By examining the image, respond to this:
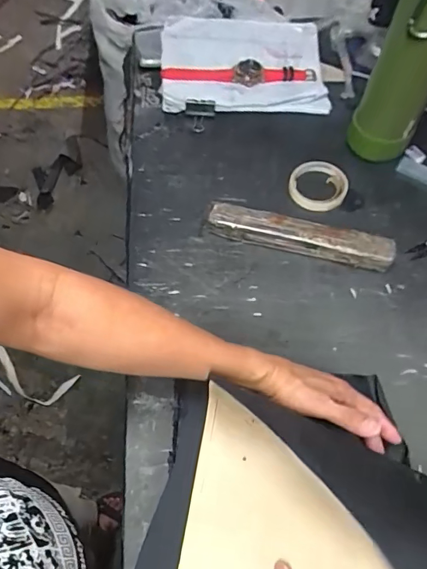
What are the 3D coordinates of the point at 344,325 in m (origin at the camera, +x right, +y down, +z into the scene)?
(0.173, 0.062, 0.603)

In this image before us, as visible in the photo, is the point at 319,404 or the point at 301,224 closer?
the point at 319,404

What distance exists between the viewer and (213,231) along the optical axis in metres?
0.661

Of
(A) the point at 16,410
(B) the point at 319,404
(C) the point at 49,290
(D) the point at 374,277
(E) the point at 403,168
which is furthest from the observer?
(A) the point at 16,410

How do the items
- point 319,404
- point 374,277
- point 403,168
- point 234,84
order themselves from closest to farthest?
point 319,404, point 374,277, point 403,168, point 234,84

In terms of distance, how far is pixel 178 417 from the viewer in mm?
512

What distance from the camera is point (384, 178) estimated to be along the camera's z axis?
745 millimetres

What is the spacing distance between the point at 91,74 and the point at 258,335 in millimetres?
2258

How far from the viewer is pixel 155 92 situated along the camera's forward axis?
85.6 cm

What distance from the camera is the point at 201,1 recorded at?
3.530ft

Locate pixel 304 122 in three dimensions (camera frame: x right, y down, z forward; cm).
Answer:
(14.9, -26.1, 81.8)

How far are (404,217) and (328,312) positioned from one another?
0.688ft

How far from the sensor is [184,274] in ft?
2.046

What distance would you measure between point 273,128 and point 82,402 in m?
1.020

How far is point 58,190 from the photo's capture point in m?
2.014

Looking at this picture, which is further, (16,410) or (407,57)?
(16,410)

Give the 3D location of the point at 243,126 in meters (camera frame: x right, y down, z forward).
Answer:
(0.045, -0.250, 0.797)

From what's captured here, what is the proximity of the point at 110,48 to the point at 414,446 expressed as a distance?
1000 millimetres

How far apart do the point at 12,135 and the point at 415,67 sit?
200.3 centimetres

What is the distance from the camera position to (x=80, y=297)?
1.182 ft

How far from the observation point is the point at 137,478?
464 millimetres

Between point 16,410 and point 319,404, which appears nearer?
point 319,404

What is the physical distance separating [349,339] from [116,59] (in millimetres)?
840
